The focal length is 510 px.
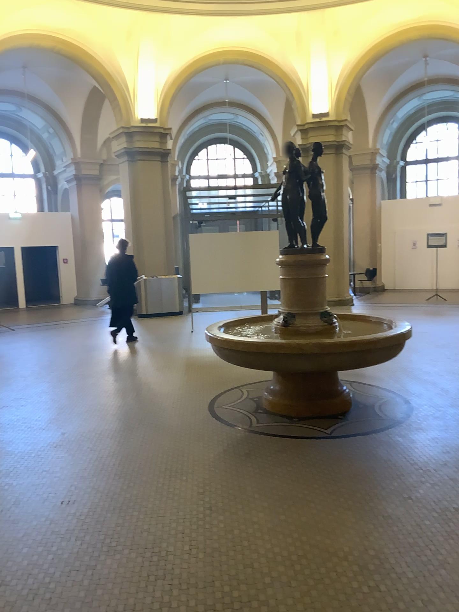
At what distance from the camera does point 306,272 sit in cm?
475

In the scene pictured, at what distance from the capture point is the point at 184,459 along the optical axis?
3.77 metres

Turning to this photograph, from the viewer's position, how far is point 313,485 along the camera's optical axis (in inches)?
129

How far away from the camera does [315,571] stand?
243 cm

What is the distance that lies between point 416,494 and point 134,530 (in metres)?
1.70

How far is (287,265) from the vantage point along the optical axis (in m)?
4.85

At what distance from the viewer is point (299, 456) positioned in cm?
374

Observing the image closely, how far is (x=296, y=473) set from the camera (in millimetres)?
3471

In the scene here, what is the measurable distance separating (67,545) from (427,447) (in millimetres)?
2599

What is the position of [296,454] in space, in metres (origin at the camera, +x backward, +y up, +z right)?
(-3.79, -1.16, 0.51)

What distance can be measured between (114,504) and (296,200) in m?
3.14

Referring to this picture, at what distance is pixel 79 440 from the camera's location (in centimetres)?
420

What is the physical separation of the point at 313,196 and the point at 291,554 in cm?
318

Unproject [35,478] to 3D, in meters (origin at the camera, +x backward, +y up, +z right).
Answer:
(-3.53, -1.25, -1.34)

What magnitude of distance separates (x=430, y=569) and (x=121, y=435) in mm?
2634

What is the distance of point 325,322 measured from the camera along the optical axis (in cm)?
478

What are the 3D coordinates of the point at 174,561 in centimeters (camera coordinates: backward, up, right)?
(-253, -131, -27)

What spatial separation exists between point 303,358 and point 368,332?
2.33 feet
